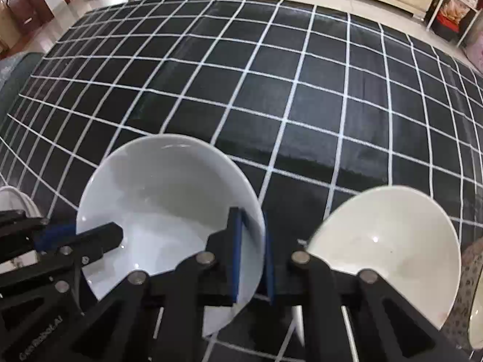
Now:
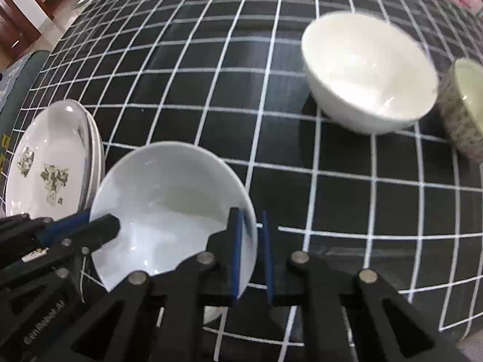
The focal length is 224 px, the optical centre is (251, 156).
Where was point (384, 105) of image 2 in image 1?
hidden
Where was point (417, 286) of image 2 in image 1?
out of view
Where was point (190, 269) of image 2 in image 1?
on the gripper
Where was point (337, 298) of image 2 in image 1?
on the gripper
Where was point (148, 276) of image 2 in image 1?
on the gripper
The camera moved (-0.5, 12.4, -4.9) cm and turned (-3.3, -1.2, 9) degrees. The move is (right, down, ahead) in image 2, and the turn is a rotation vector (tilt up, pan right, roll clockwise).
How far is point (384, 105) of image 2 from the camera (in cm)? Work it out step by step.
Same point in image 1: hidden, so can't triangulate
Depth by eye ≈ 17.6 cm
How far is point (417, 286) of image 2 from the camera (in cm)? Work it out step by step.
Same point in image 1: out of view, so can't triangulate
Depth by eye ≈ 12.5 cm
